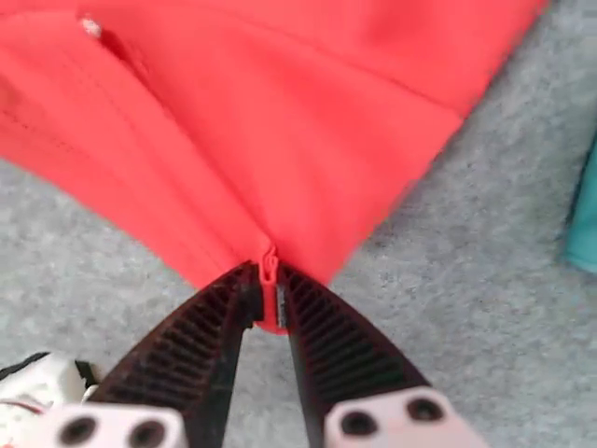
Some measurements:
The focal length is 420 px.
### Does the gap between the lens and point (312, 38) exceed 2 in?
Yes.

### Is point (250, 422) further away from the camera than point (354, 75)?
Yes.

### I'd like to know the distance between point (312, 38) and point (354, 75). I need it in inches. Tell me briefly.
They're about 0.7 in apart.

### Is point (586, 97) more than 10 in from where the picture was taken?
No.

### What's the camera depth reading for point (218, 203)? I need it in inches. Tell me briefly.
That's 5.8 in.

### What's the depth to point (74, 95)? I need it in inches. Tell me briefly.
Approximately 5.3 in.

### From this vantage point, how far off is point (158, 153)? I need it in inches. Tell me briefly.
It's about 5.6 in away.

